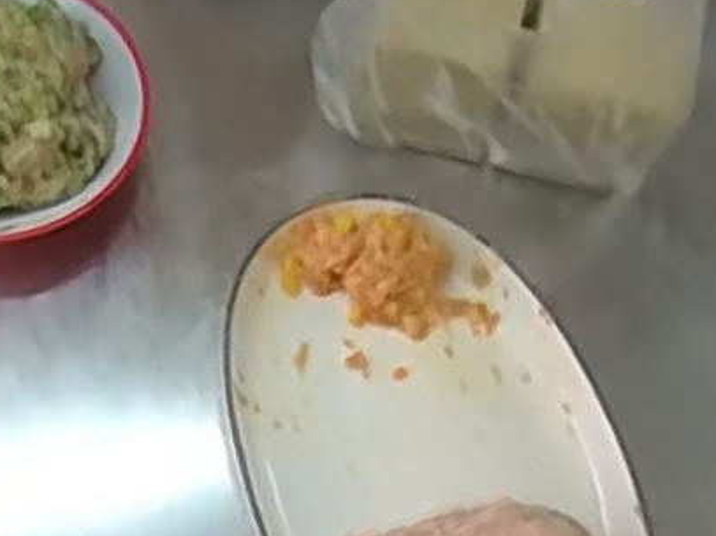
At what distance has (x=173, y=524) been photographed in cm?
64.7

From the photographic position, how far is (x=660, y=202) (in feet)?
2.520

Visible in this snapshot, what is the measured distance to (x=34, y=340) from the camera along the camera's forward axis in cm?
68.4

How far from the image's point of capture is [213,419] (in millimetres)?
673

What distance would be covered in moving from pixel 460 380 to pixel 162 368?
166 millimetres

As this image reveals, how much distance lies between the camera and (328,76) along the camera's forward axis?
724 millimetres

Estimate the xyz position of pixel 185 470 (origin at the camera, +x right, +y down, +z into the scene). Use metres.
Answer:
(-0.093, 0.108, 0.659)

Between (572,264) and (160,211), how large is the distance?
25.2 centimetres

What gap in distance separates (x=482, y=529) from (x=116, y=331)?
9.15 inches

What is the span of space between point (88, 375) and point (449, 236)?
0.219 m

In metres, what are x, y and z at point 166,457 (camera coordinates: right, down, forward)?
(-0.103, 0.102, 0.661)

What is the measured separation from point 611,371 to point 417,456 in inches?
5.77

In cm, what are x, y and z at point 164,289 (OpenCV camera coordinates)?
(-11.1, 1.2, 70.6)

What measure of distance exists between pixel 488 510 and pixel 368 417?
99 millimetres

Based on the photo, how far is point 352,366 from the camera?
69.4 centimetres

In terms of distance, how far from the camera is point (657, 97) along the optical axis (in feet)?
2.321

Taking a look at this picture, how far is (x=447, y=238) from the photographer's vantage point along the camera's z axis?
0.721 meters

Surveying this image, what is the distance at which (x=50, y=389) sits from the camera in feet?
2.211
